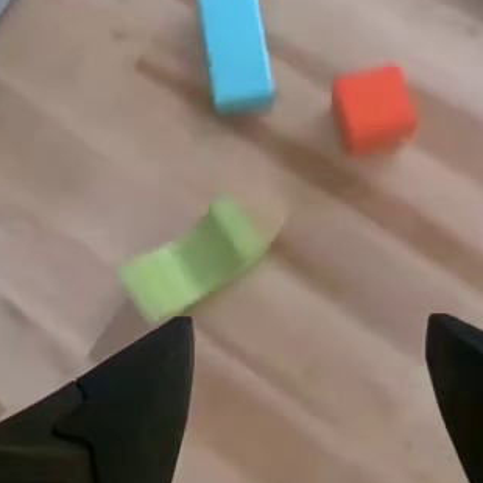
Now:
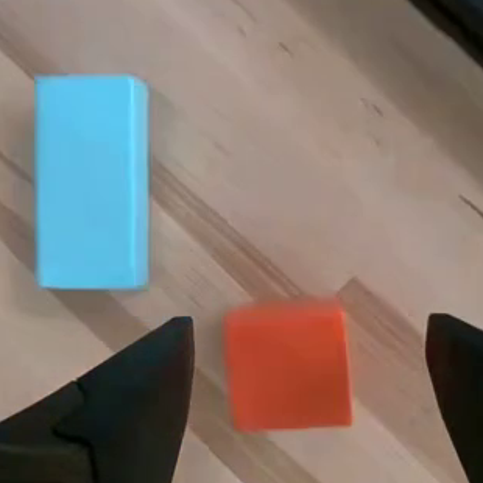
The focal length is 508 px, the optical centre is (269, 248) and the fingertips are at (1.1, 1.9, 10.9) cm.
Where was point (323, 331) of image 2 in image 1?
[391, 77]
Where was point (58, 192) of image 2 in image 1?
[221, 47]
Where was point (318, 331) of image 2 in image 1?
[389, 78]
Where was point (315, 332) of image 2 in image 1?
[387, 79]
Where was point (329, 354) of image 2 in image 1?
[397, 90]
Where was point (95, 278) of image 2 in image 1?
[245, 94]
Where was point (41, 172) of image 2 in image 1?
[209, 38]
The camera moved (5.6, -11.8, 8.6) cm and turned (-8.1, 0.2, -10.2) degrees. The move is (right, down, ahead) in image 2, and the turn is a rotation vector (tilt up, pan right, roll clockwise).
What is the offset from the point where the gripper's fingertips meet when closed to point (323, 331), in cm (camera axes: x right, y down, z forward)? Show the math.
In image 1: (391, 77)
Lens distortion: small
Without the rotation = (391, 77) rotated by (8.1, -0.2, 10.2) degrees = (433, 19)
Shift in y = 19 - 331 = -312 px
Pixels from centre = 19 - 248 = -229 px
Depth = (focal length * move down - pixels from centre * move ahead) / shift = (508 * (-11.8) - (-229) * 8.6) / (-312) = (-5994.4 - (-1969.4)) / (-312) = -4025 / (-312) = 12.9 cm
Right of the camera = (x - centre x) * depth / focal length = (323 - 269) * 12.9 / 508 = 1.4 cm
Down from the camera = (y - centre y) * depth / focal length = (331 - 248) * 12.9 / 508 = 2.1 cm
From the fingertips = (right, down, depth) - fingertips = (1.4, 2.1, 12.9) - (1.1, 1.9, 10.9) = (0.3, 0.2, 2.0) cm
If I closed now, would that point be between the fingertips? no
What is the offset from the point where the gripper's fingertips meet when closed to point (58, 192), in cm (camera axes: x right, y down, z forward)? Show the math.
In image 1: (221, 47)
Lens distortion: small
Without the rotation = (221, 47) rotated by (8.1, -0.2, 10.2) degrees = (261, -47)
Shift in y = -47 - 192 = -239 px
Pixels from centre = -47 - 248 = -295 px
Depth = (focal length * move down - pixels from centre * move ahead) / shift = (508 * (-11.8) - (-295) * 8.6) / (-239) = (-5994.4 - (-2537)) / (-239) = -3457.4 / (-239) = 14.5 cm
Right of the camera = (x - centre x) * depth / focal length = (58 - 269) * 14.5 / 508 = -6.0 cm
Down from the camera = (y - centre y) * depth / focal length = (192 - 248) * 14.5 / 508 = -1.6 cm
From the fingertips = (right, down, depth) - fingertips = (-6.0, -1.6, 14.5) - (1.1, 1.9, 10.9) = (-7.1, -3.5, 3.6) cm
If I closed now, would that point be between the fingertips? no
